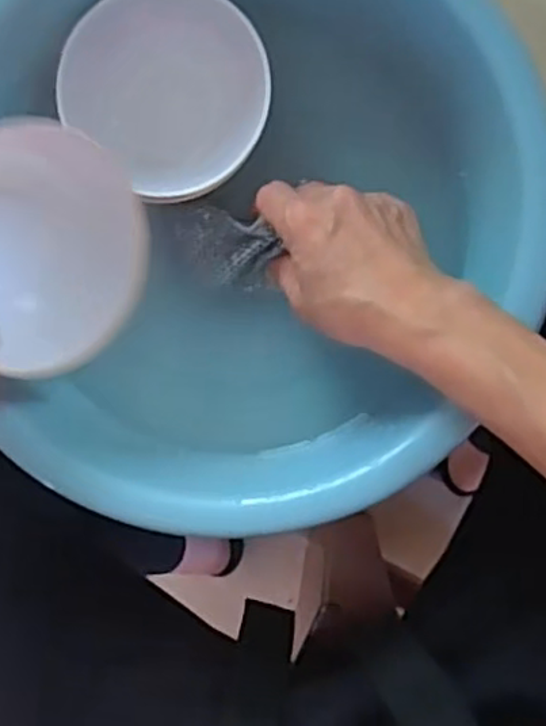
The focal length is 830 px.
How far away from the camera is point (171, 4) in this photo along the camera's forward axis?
1.456 ft

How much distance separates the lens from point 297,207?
415 millimetres

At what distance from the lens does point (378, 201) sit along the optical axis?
421 mm

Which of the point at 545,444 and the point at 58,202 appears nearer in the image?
the point at 545,444

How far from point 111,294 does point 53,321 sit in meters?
0.031

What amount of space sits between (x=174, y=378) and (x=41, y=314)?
0.142 m

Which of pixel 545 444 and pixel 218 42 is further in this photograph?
pixel 218 42

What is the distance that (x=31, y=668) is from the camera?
0.464m

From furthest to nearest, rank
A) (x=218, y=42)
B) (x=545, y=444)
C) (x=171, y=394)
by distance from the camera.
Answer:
(x=171, y=394), (x=218, y=42), (x=545, y=444)

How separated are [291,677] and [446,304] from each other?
223 mm

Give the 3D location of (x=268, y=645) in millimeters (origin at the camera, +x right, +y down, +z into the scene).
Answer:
(-3, 162, 490)

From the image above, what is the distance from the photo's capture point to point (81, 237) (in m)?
0.401

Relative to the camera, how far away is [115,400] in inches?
20.65

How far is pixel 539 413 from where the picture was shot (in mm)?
339

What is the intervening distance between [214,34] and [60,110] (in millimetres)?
97

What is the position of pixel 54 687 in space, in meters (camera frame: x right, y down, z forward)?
(-0.119, 0.176, 0.459)

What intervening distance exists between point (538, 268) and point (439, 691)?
0.639 ft

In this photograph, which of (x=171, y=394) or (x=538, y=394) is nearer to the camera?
(x=538, y=394)

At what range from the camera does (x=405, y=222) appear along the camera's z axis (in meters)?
0.420

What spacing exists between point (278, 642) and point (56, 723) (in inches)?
5.12

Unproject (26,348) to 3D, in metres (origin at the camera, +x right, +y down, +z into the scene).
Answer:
(-0.119, -0.007, 0.398)

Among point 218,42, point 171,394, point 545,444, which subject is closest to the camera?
point 545,444

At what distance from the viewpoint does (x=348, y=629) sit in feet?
1.572
